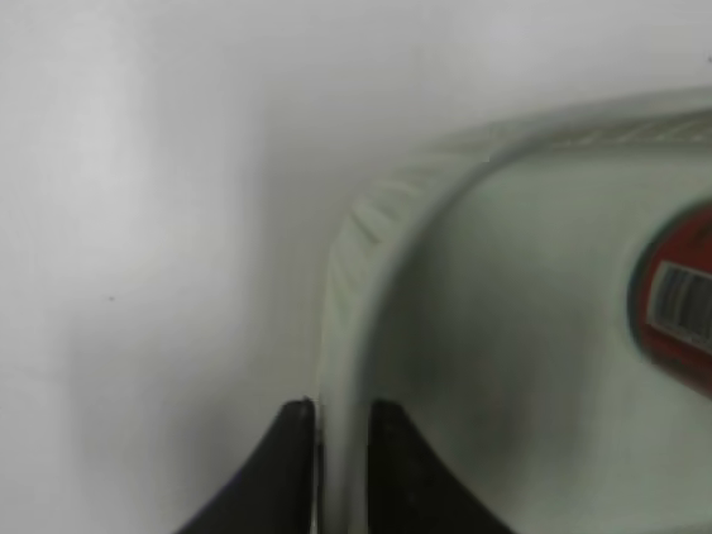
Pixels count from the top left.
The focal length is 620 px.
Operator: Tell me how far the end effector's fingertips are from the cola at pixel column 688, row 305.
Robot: The fingertips are 98 millimeters from the cola at pixel column 688, row 305.
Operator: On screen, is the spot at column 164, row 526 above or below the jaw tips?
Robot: In the image, the spot at column 164, row 526 is below the jaw tips.
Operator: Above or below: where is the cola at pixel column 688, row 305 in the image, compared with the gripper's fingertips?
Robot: In the image, the cola at pixel column 688, row 305 is above the gripper's fingertips.
